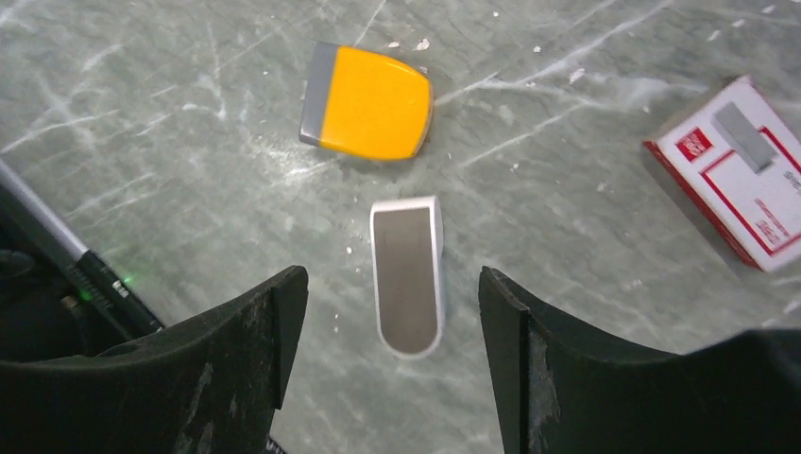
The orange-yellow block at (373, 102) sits 170 mm from the camera.
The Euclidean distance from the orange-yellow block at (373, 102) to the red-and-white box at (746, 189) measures 149 mm.
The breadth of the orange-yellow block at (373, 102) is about 54 mm.
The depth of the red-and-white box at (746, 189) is 155 mm.
